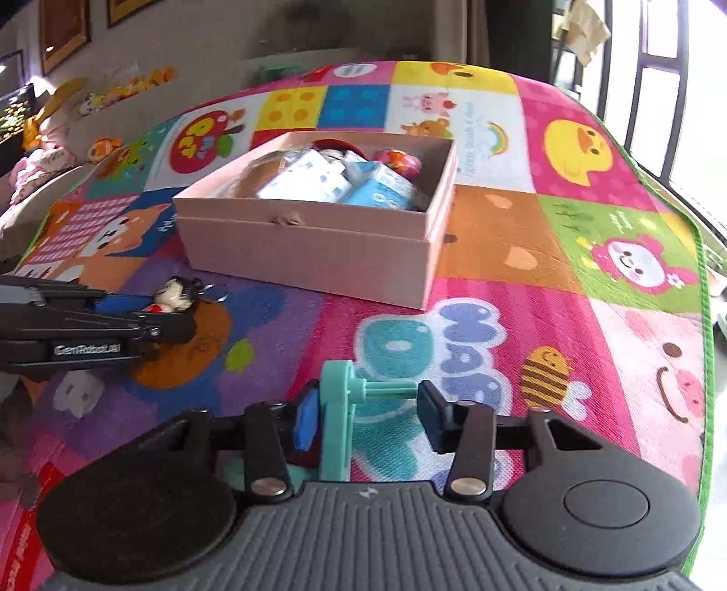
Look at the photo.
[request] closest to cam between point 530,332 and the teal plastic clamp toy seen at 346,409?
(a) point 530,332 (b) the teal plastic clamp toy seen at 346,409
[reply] b
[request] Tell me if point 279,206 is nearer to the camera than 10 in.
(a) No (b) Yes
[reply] b
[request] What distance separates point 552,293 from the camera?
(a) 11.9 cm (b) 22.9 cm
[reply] b
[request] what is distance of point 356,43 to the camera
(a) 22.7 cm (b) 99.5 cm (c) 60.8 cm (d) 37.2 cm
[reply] b
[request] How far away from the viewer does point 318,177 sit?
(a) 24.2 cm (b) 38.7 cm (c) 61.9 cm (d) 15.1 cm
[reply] a
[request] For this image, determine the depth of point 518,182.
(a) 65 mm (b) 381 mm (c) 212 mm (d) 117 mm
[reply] b
